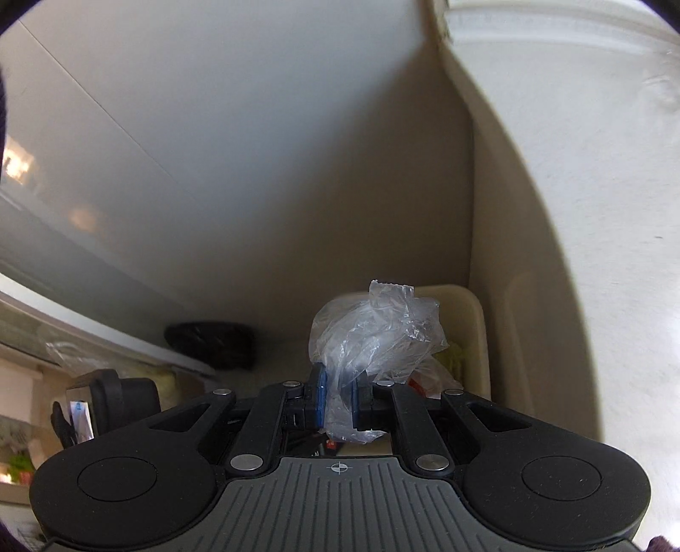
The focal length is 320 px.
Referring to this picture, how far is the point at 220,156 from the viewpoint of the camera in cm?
29.1

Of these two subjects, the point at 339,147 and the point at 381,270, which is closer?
the point at 339,147

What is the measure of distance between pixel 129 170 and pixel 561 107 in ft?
1.326

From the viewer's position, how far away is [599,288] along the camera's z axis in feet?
0.330

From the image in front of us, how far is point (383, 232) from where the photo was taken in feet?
1.431

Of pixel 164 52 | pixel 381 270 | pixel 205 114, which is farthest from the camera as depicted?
pixel 381 270

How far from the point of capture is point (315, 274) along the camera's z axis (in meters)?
0.544

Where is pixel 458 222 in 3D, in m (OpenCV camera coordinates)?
(0.158, -0.105, 0.413)

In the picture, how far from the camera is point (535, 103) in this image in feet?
0.444

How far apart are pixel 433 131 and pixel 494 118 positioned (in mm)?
136

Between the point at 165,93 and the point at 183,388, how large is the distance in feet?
3.012

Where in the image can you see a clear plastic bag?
(374, 336)

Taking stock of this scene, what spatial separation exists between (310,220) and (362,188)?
3.44 inches

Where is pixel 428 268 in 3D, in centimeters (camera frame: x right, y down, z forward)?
(14.5, -5.0, 53.3)

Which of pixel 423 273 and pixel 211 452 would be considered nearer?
pixel 211 452

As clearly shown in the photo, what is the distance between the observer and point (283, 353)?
38.35 inches

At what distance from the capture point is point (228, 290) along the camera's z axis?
586mm

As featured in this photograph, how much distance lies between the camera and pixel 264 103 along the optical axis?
0.784 feet
